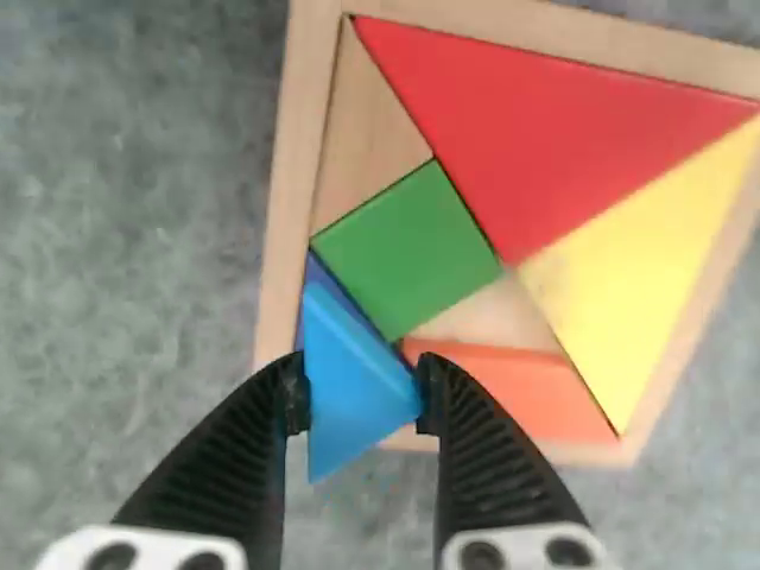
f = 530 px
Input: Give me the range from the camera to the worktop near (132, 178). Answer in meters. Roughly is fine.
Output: roughly 0.13 m
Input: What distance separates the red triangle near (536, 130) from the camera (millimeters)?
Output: roughly 123 mm
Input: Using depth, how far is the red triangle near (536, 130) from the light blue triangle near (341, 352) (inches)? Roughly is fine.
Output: roughly 3 in
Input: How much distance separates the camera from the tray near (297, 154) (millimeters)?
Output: roughly 121 mm
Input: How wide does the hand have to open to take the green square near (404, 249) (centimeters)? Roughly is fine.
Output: roughly 4 cm
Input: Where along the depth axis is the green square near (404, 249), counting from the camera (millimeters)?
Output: roughly 132 mm
